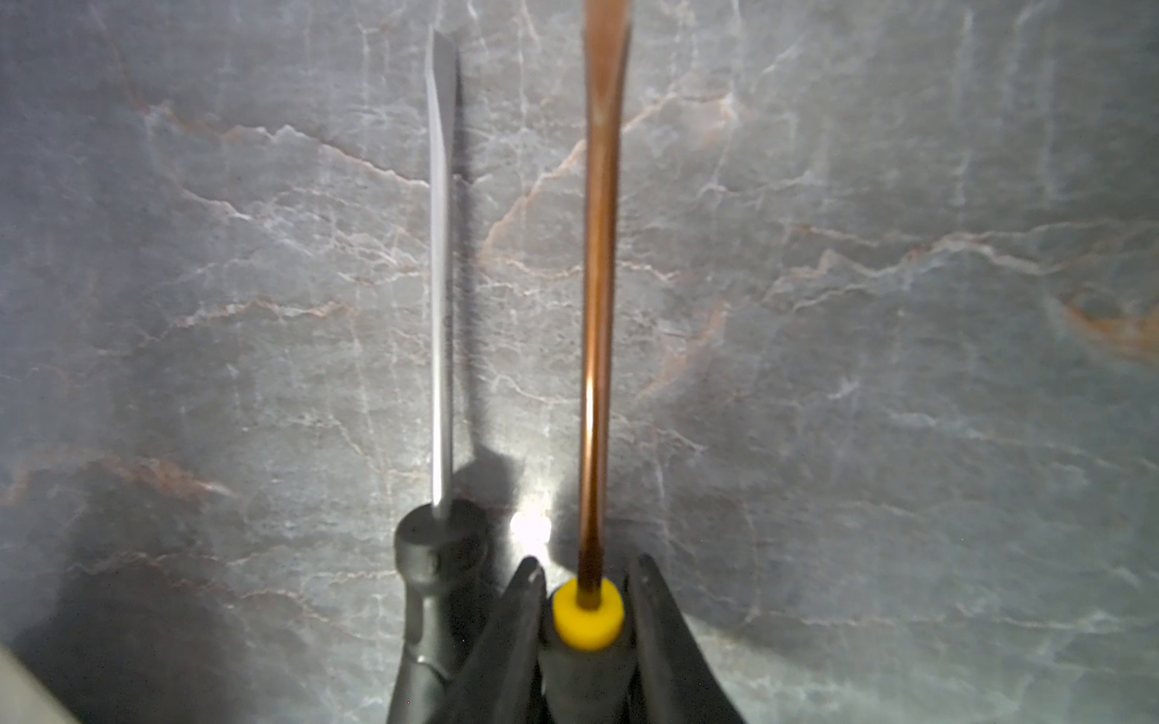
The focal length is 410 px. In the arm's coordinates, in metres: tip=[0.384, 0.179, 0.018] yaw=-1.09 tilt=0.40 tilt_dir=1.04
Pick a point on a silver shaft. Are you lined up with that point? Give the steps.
Silver shaft: pixel (441, 282)
Going straight down, the gripper lands at: (582, 585)
Error right in the image: about -0.035 m
Error up in the image: about 0.065 m
Image right, in the arm's axes = (cos(yaw), sin(yaw)) = (cos(-1.09), sin(-1.09)) = (0.462, -0.887)
Image up, in the arm's axes = (-sin(yaw), cos(yaw)) = (0.887, 0.462)
Move = error right * image right + error up * image up = -0.035 * (0.462, -0.887) + 0.065 * (0.887, 0.462) = (0.041, 0.061) m
Target = tip + move = (0.384, 0.179) + (0.041, 0.061) = (0.425, 0.240) m
Distance to move = sqrt(0.041^2 + 0.061^2) = 0.073 m
Lined up (within 0.02 m)? 0.073 >= 0.02, so no
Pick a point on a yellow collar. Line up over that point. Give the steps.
Yellow collar: pixel (588, 624)
Going straight down, the gripper lands at: (582, 585)
Error right in the image: about 0.005 m
Error up in the image: about 0.005 m (as if seen from straight overhead; perspective puts the point's pixel below the landing spot)
Image right, in the arm's axes = (cos(yaw), sin(yaw)) = (cos(-1.09), sin(-1.09)) = (0.462, -0.887)
Image up, in the arm's axes = (-sin(yaw), cos(yaw)) = (0.887, 0.462)
Move = error right * image right + error up * image up = 0.005 * (0.462, -0.887) + 0.005 * (0.887, 0.462) = (0.007, -0.002) m
Target = tip + move = (0.384, 0.179) + (0.007, -0.002) = (0.391, 0.177) m
Distance to move = sqrt(0.007^2 + (-0.002)^2) = 0.007 m
Lined up already (within 0.02 m)? 0.007 < 0.02, so yes
